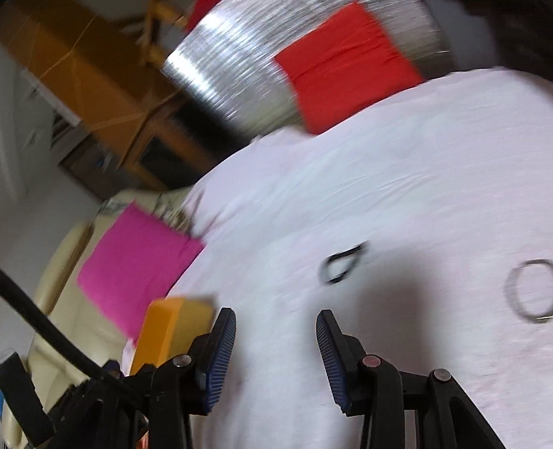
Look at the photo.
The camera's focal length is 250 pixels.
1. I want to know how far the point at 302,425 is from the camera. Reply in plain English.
As far as I can tell, the point at 302,425 is 17.5 centimetres from the camera.
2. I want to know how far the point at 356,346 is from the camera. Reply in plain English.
As far as I can tell, the point at 356,346 is 8.0 centimetres from the camera.
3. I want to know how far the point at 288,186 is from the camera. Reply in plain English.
As far as I can tell, the point at 288,186 is 53.4 centimetres from the camera.
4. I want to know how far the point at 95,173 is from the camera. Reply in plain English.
As far as I can tell, the point at 95,173 is 369.2 centimetres from the camera.
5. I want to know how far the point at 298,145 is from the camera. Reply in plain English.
As far as I can tell, the point at 298,145 is 61.8 centimetres from the camera.
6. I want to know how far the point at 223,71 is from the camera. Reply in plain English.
As far as I can tell, the point at 223,71 is 85.9 centimetres from the camera.
